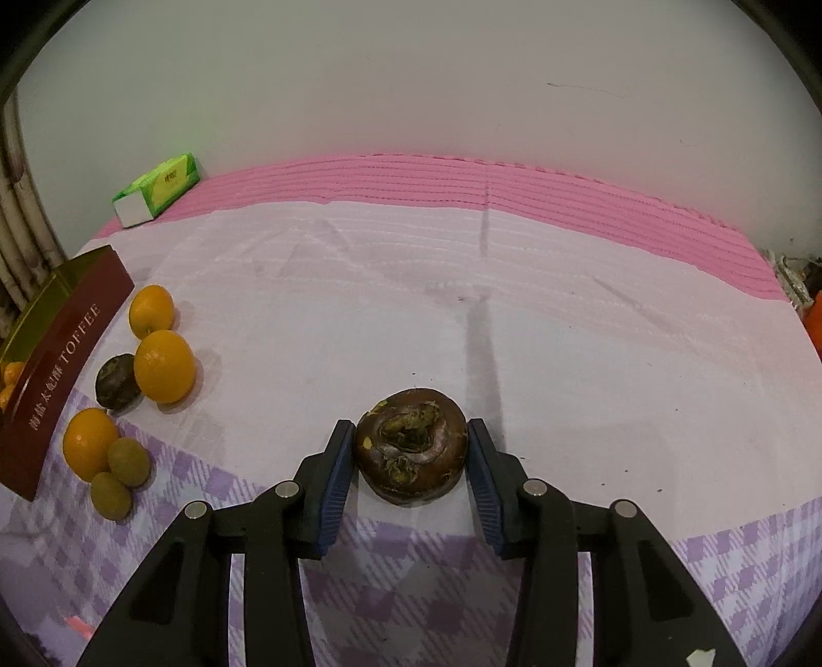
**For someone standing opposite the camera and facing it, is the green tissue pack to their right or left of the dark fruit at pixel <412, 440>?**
right

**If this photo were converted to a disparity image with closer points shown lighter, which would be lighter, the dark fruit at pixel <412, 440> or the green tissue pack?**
the dark fruit

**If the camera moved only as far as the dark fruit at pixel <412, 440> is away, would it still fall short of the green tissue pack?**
yes

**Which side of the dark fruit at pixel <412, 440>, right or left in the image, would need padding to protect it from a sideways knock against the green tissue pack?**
left

